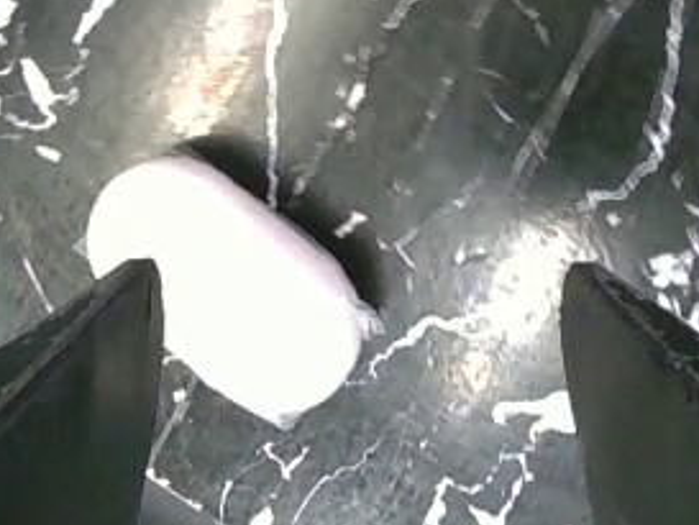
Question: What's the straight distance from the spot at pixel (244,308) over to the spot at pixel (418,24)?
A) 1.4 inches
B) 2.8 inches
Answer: B)

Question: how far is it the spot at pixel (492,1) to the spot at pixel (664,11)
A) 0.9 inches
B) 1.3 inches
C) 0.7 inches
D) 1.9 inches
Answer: B)

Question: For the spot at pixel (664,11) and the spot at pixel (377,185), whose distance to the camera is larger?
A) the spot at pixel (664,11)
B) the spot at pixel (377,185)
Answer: B)

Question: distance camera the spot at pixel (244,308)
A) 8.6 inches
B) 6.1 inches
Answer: A)

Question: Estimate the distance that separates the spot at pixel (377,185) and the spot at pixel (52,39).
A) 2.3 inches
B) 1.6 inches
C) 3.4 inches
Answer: C)

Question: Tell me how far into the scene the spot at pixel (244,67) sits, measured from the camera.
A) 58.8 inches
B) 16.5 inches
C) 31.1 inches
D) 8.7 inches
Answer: D)

